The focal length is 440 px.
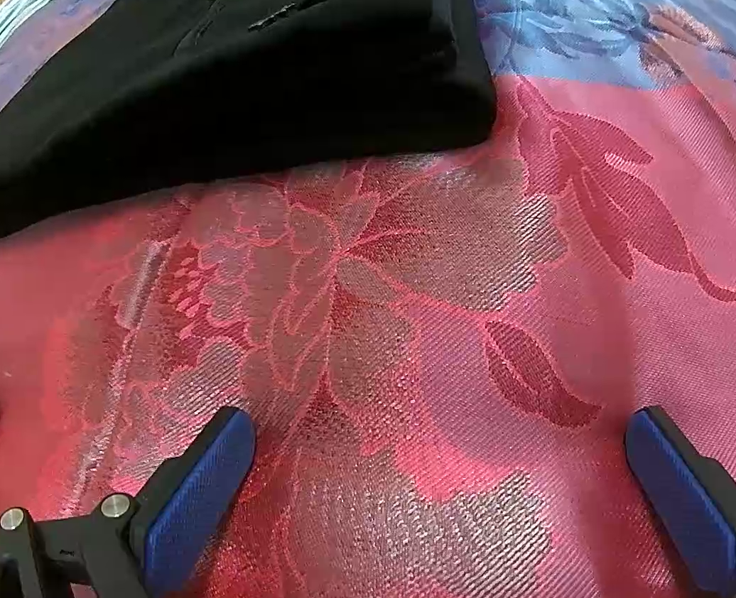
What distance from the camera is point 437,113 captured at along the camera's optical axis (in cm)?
13.4

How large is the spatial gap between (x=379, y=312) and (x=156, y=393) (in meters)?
0.068

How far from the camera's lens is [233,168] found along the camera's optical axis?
0.500 ft

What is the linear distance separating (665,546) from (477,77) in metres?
0.146

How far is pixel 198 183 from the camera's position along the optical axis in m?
0.157

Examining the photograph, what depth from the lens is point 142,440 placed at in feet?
0.343

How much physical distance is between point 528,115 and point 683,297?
8.5 centimetres

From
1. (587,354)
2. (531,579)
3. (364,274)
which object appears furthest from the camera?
(364,274)

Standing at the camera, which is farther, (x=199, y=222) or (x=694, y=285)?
(x=199, y=222)

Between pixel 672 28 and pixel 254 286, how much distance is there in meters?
0.245

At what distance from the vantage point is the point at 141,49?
0.516ft

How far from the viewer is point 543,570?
0.072 meters

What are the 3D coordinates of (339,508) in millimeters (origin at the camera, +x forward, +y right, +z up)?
(88, -8, -46)

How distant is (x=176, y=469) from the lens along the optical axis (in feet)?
0.264

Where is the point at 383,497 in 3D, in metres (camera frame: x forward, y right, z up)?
(0.087, 0.002, -0.042)

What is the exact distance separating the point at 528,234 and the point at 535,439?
0.057 metres

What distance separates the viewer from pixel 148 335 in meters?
0.124

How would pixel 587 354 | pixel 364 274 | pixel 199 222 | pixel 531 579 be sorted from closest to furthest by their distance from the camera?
1. pixel 531 579
2. pixel 587 354
3. pixel 364 274
4. pixel 199 222

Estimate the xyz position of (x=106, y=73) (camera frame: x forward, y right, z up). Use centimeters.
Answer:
(15.5, -12.5, 9.9)

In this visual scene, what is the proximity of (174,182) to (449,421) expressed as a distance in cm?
13.5

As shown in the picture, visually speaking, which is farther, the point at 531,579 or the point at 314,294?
the point at 314,294

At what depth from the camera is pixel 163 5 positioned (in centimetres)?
18.6

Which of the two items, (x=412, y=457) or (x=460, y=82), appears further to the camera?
(x=460, y=82)
